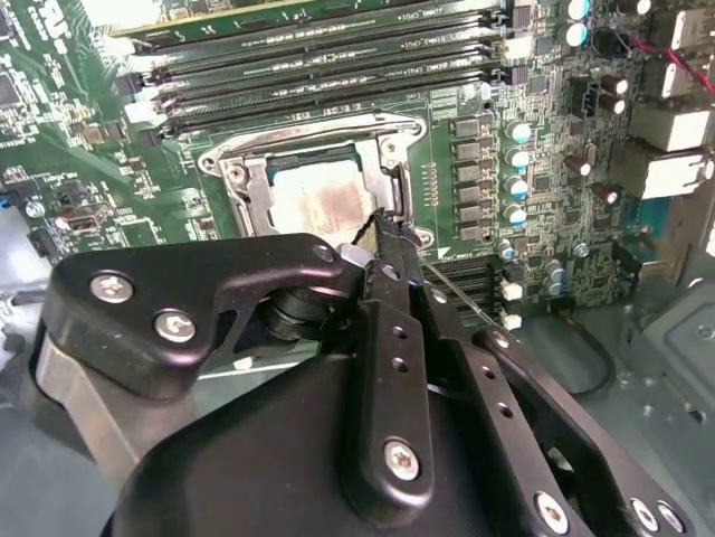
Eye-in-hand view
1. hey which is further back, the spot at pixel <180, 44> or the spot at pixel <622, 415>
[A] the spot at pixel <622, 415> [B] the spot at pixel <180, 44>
[A] the spot at pixel <622, 415>
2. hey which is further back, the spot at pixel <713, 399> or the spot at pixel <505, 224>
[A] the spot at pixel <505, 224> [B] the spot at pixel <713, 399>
[A] the spot at pixel <505, 224>
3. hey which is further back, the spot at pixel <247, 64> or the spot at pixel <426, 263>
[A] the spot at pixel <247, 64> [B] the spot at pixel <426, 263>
[B] the spot at pixel <426, 263>
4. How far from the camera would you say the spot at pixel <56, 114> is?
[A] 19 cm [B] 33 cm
[A] 19 cm
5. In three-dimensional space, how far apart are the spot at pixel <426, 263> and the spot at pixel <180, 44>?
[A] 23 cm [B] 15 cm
[B] 15 cm
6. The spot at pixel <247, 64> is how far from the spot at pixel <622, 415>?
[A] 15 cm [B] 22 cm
[B] 22 cm
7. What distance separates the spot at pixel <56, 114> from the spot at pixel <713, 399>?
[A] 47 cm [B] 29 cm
[B] 29 cm
